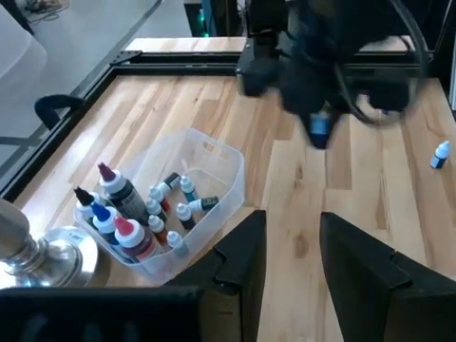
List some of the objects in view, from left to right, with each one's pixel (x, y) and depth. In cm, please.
1. dark paint bottle: [121, 192], 38.0 cm
2. white bottle pink cap: [129, 234], 32.9 cm
3. dark paint bottle: [153, 207], 42.7 cm
4. dark paint bottle: [172, 181], 49.3 cm
5. dark paint bottle: [183, 212], 42.4 cm
6. blue paint bottle: [188, 188], 46.4 cm
7. dark paint bottle: [205, 204], 45.5 cm
8. clear plastic bin: [215, 167], 52.3 cm

